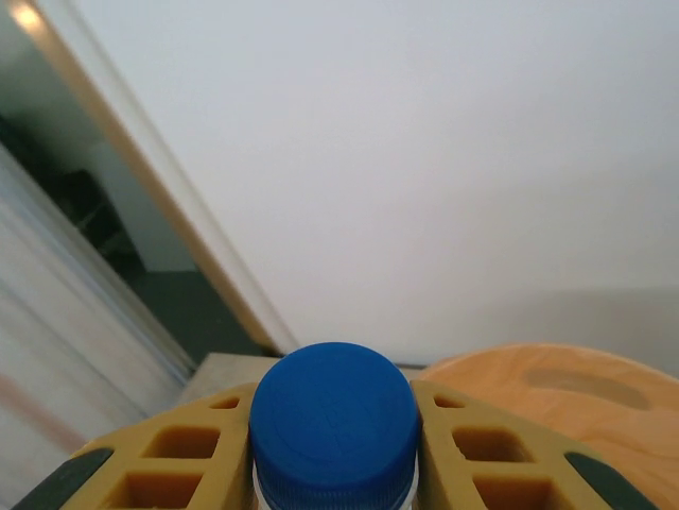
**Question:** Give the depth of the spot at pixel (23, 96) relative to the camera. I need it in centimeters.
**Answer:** 295 cm from the camera.

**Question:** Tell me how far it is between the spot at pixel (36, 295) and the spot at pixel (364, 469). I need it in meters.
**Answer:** Somewhere around 0.89 m.

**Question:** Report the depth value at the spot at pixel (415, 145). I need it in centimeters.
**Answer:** That's 48 cm.

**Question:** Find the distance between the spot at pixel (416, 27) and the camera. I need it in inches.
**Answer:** Depth: 15 in.

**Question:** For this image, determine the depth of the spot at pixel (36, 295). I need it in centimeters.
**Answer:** 76 cm, roughly.

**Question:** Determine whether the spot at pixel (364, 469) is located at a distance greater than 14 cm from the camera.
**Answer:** no

